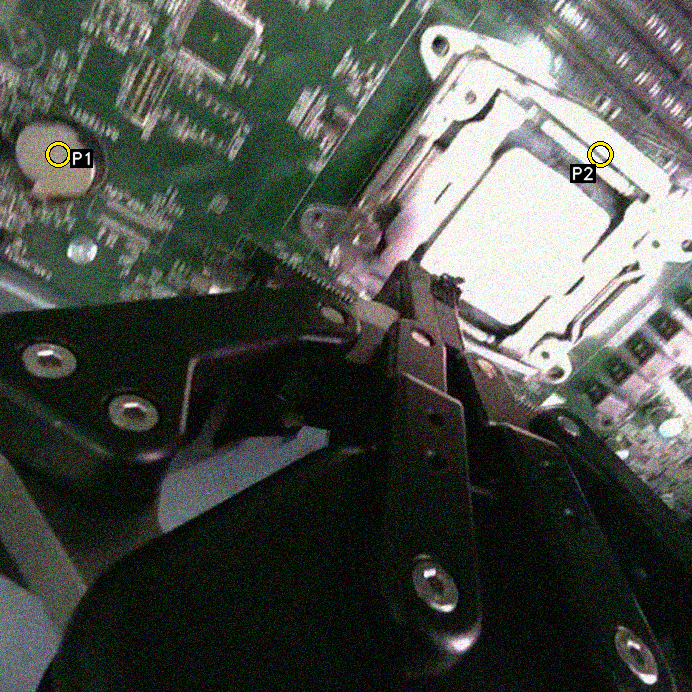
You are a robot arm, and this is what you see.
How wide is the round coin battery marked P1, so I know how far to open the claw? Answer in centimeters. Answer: ~2.1 cm
